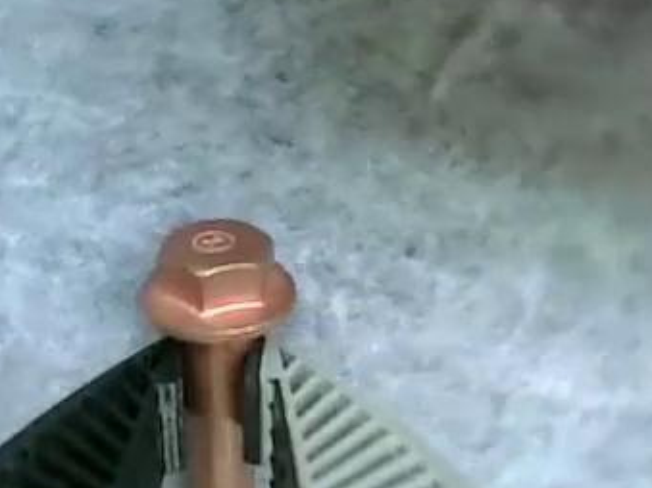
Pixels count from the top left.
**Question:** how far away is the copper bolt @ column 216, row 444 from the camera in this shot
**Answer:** It's 11.6 cm away.

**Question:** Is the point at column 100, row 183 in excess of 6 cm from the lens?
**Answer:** yes

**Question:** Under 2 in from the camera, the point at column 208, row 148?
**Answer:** no

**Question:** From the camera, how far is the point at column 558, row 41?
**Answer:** Roughly 10.0 cm.

